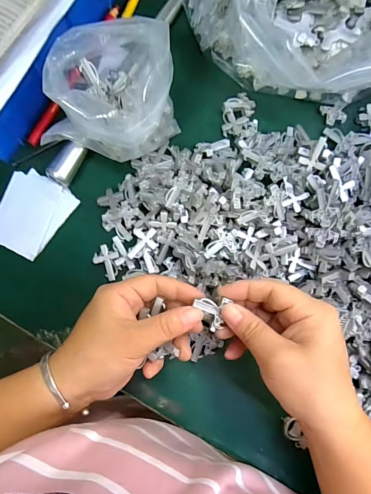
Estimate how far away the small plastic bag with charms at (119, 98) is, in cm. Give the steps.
Edge pixels: (118, 19), (118, 162)
Physical size ≈ 12.1 cm
Apparent size = 162 − 19 = 143 px
Focal length ≈ 340 px
Depth = focal length × physical size ÷ apparent size = 340 × 12.1 ÷ 143 = 28.8 cm
